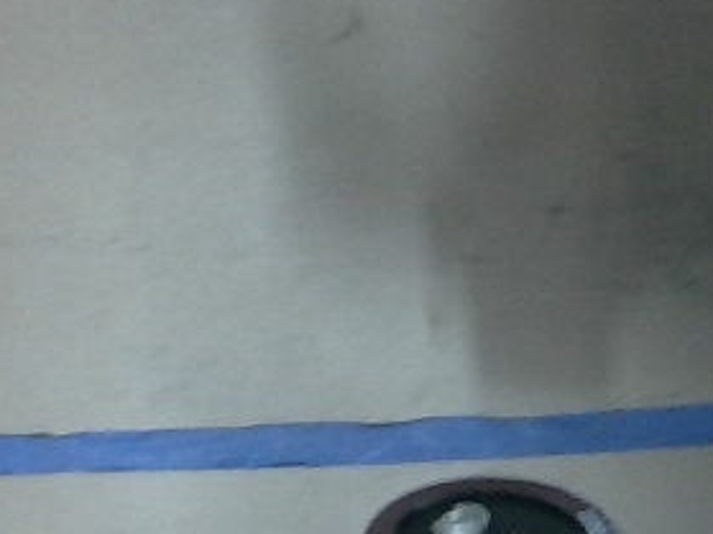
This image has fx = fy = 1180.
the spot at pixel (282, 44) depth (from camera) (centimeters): 26
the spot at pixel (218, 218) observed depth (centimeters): 27
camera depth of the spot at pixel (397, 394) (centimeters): 28
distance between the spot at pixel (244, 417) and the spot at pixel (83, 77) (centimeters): 9
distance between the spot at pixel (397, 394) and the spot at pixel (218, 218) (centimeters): 6
